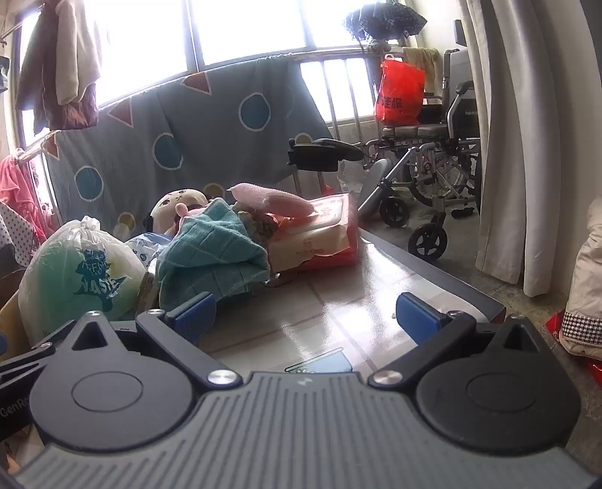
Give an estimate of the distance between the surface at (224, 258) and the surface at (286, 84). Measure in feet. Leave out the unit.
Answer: 4.9
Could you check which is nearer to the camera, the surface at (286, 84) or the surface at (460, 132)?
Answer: surface at (460, 132)
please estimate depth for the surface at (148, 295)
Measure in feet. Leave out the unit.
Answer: 1.1
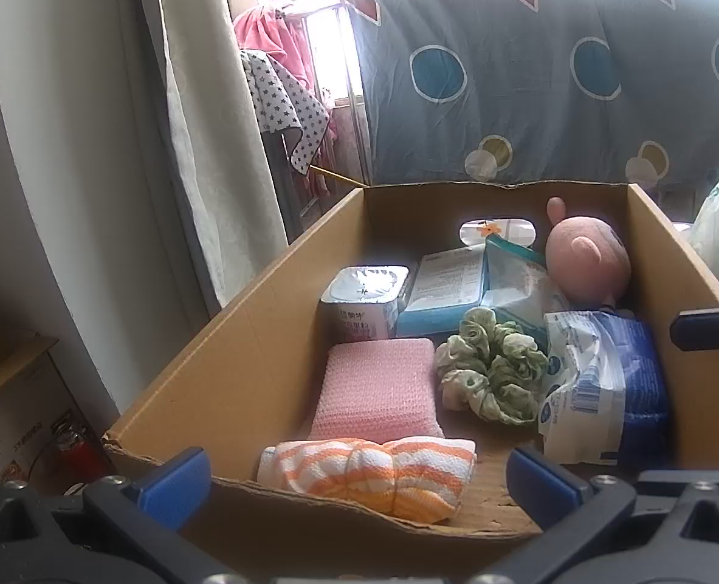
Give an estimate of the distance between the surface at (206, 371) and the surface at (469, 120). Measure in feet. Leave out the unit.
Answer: 5.0
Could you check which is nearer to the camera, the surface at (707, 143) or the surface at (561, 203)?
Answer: surface at (561, 203)
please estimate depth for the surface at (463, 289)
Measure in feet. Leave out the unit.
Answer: 1.1
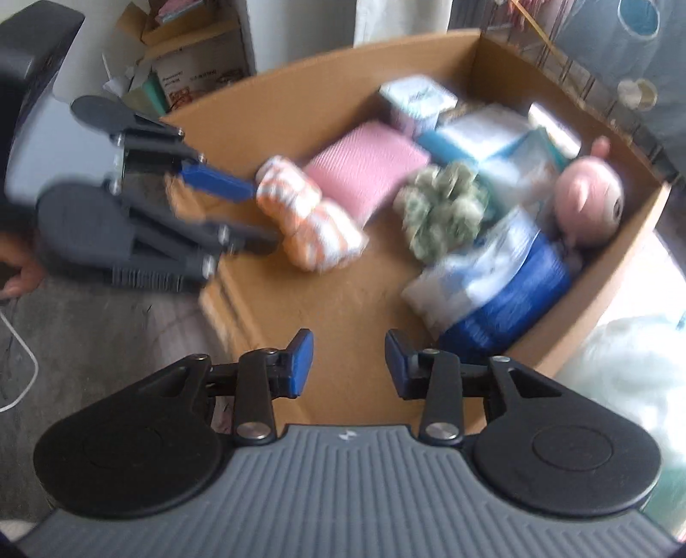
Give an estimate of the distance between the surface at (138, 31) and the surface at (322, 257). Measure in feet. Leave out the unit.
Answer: 3.2
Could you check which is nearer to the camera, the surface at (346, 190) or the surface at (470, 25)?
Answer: surface at (346, 190)
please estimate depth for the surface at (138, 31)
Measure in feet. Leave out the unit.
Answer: 2.0
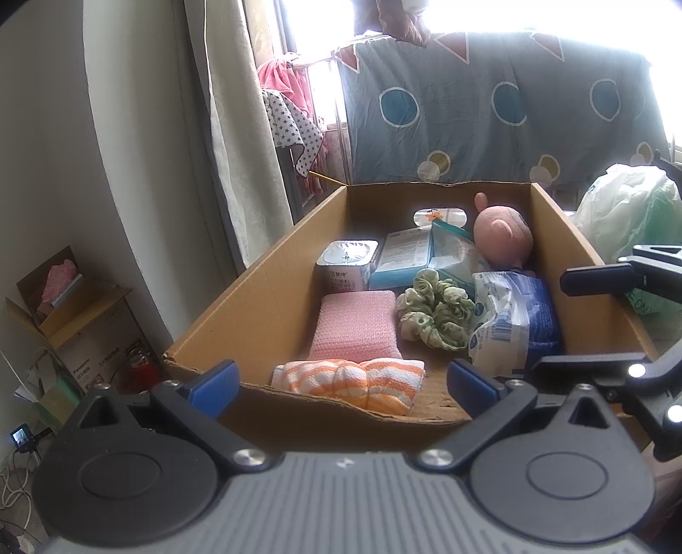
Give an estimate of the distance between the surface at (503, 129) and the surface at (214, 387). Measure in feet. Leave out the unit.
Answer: 5.3
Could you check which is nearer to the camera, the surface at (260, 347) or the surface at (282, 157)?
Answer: surface at (260, 347)
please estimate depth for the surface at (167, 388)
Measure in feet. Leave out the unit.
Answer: 0.3
